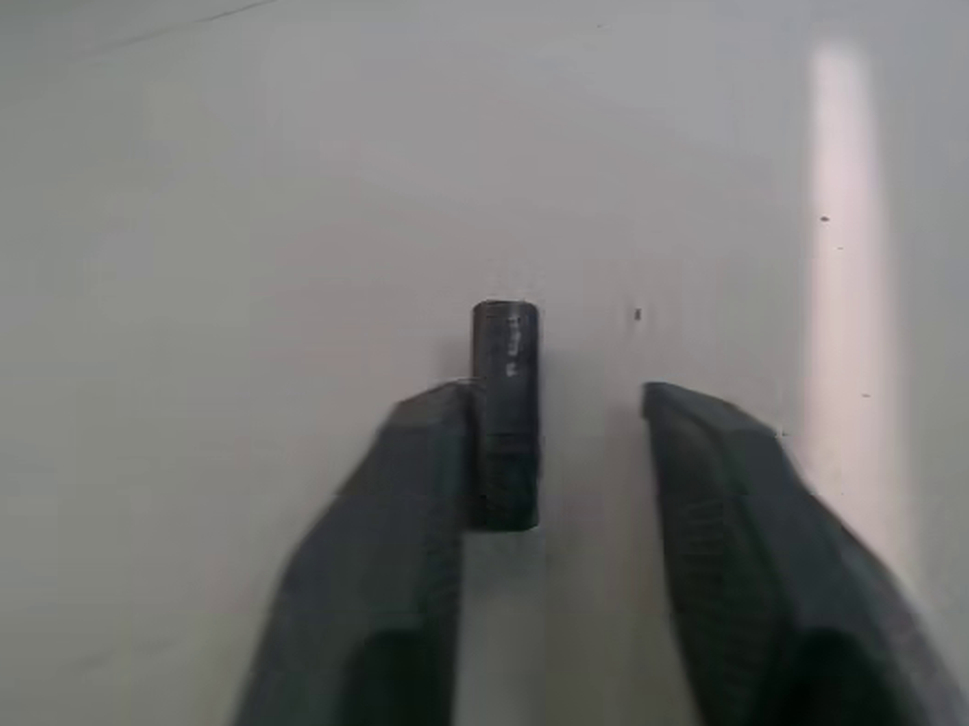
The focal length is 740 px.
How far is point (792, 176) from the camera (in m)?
0.137
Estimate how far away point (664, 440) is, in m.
0.088
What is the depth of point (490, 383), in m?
0.094
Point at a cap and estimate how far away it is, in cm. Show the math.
Pixel: (505, 414)
Endpoints: (504, 302), (504, 531)
Apparent size = 531 - 302 = 229 px
True size: about 3.1 cm
Distance from the camera = focal length * true size / apparent size = 740 * 3.1 / 229 = 10.0 cm
